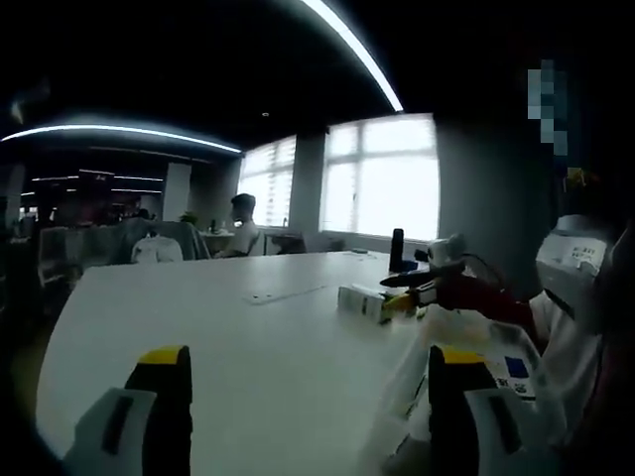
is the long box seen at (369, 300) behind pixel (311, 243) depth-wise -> No.
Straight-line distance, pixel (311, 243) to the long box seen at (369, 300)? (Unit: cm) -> 292.1 cm.
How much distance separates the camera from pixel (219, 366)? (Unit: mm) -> 220 mm.
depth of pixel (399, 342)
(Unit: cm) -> 31.7 cm.
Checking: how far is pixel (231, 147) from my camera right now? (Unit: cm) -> 401.5 cm.
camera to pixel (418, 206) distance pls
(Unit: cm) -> 235.2 cm.
